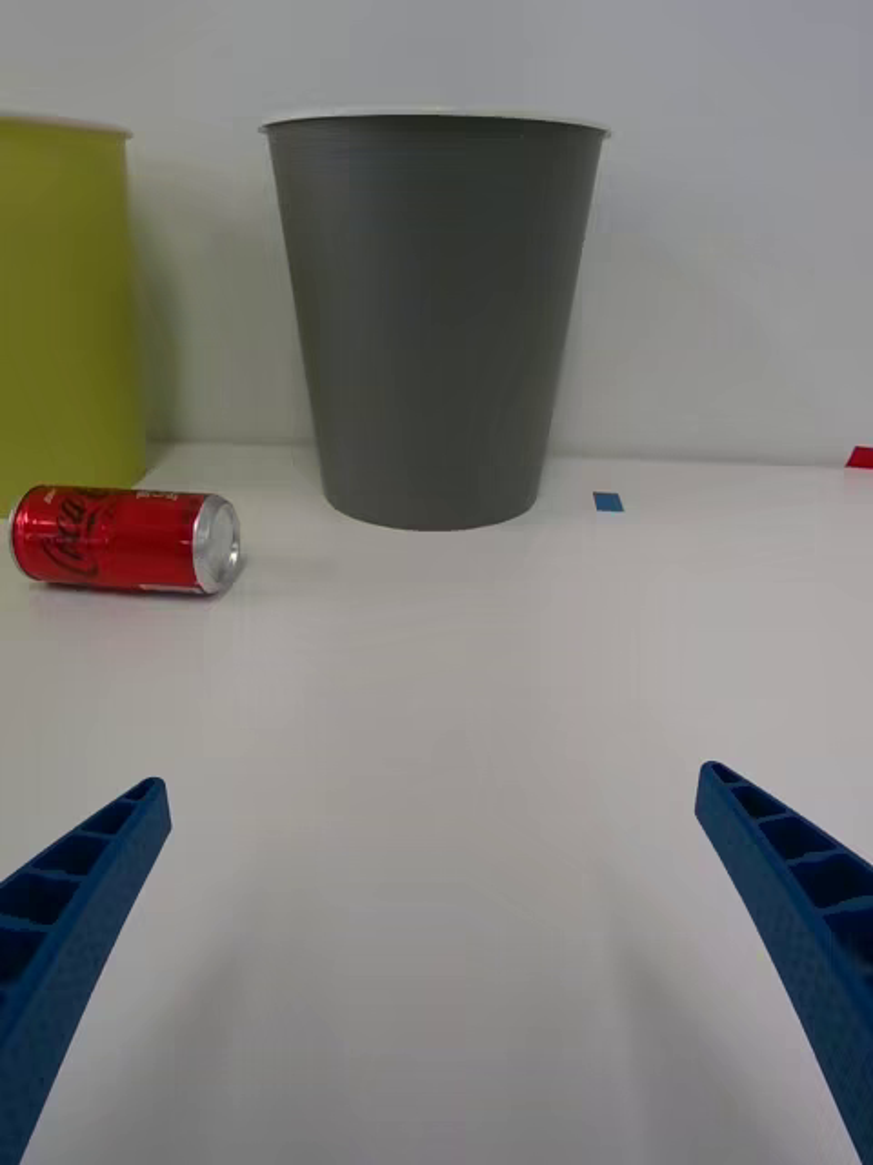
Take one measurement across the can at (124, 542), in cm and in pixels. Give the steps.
Actual size: about 5.1 cm
Edge pixels: (122, 587), (127, 489)
Size in pixels = sqrt((127 - 122)^2 + (587 - 489)^2) = 98 px
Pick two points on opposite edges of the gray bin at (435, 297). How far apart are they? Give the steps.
Actual size: about 22.7 cm
Edge pixels: (435, 115), (435, 528)
Size in pixels = 528 - 115 = 413 px
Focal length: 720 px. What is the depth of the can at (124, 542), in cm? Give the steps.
Depth = focal length * actual size / size in pixels = 720 * 5.1 / 98 = 37.5 cm
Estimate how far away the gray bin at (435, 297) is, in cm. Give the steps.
Depth = focal length * actual size / size in pixels = 720 * 22.7 / 413 = 39.6 cm
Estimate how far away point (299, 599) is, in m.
0.382
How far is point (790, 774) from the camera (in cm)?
27.0
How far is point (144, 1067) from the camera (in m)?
0.173
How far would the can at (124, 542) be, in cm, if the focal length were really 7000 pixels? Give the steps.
Depth = focal length * actual size / size in pixels = 7000 * 5.1 / 98 = 364.3 cm
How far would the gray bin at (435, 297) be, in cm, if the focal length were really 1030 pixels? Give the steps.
Depth = focal length * actual size / size in pixels = 1030 * 22.7 / 413 = 56.6 cm
